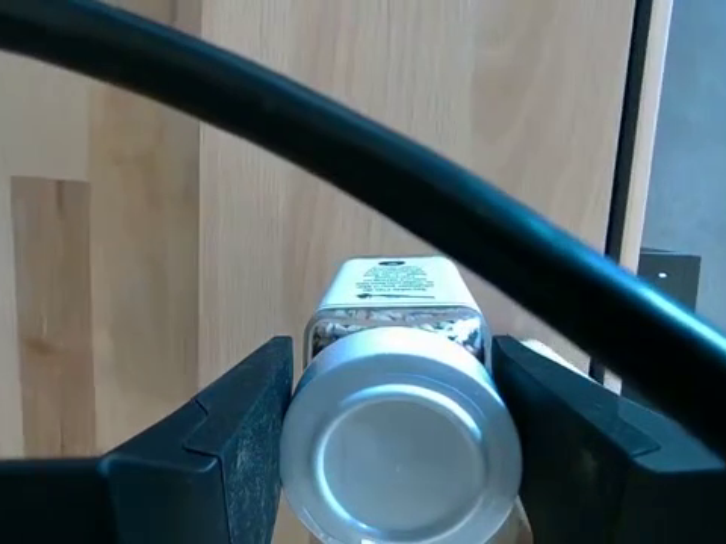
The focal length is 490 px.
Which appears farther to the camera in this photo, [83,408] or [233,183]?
[83,408]

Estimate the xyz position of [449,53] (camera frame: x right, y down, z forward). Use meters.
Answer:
(0.040, -0.101, 0.228)

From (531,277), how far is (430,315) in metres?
0.060

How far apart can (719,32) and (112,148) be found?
1.284 meters

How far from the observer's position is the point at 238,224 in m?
0.237

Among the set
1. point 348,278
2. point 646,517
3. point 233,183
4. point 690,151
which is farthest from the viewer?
point 690,151

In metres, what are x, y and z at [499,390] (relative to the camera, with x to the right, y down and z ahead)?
(0.026, 0.023, 0.094)

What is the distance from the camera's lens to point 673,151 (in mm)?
1101

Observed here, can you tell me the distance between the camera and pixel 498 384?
95 mm

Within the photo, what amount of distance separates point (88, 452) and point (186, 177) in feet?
0.608

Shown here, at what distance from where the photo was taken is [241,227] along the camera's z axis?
237 mm

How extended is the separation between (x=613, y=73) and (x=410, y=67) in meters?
0.095

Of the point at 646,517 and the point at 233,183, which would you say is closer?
the point at 646,517

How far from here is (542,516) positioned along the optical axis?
81 mm

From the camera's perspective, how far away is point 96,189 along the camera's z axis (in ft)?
0.900

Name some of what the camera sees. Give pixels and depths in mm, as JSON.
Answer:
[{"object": "silvery lid", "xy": [400, 438], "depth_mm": 87}]

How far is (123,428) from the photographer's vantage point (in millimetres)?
299

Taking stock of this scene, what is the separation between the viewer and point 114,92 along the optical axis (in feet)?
0.875
